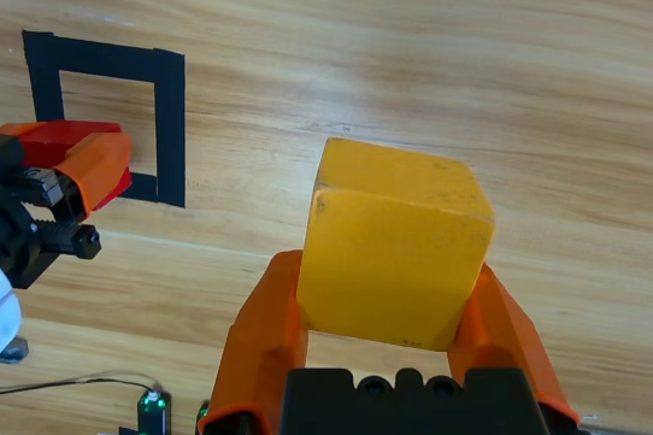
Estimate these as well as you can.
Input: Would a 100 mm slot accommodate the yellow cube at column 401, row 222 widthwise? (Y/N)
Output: Y
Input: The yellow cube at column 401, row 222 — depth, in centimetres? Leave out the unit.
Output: 10.9
